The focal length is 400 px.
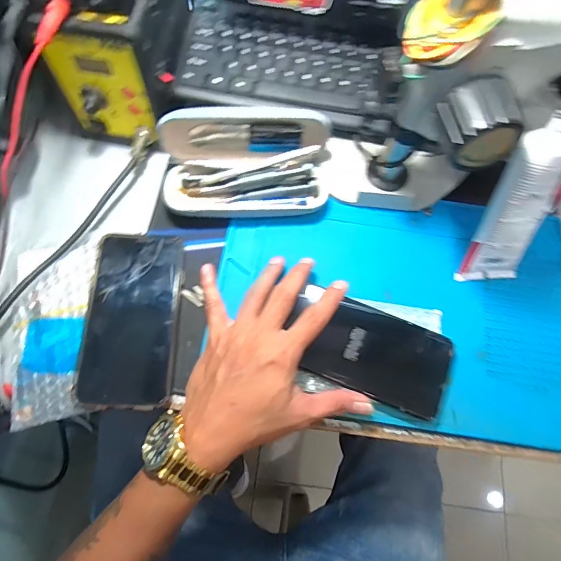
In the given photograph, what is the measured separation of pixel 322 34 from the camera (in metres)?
0.424

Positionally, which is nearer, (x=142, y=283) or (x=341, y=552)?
(x=142, y=283)

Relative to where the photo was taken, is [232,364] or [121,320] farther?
[121,320]

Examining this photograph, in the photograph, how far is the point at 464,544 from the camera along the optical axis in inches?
39.67

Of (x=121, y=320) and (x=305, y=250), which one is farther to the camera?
(x=305, y=250)

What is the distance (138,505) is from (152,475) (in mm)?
22

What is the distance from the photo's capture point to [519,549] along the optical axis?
906mm

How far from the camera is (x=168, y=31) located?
0.386 meters

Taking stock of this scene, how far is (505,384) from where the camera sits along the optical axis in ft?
1.174

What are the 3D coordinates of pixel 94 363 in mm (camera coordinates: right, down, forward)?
(-156, 69, 336)

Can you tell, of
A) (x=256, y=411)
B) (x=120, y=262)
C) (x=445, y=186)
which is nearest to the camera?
(x=256, y=411)

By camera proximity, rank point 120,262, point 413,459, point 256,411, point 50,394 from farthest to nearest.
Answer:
point 413,459
point 120,262
point 50,394
point 256,411

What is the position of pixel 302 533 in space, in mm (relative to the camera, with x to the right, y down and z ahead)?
(25, 293, 464)

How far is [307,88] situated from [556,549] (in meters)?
1.037

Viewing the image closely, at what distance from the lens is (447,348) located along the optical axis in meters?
0.351

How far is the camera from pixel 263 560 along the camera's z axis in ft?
1.447

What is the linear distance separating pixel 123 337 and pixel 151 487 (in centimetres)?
12.3

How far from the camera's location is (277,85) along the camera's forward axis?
401 mm

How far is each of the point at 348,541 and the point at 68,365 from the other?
35.9 cm

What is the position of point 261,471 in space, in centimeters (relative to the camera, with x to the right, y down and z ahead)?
(-4.7, 46.0, 96.3)

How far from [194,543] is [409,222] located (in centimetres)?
42.6

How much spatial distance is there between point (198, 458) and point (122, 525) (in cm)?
7.4

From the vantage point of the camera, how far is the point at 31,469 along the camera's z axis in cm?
49.7
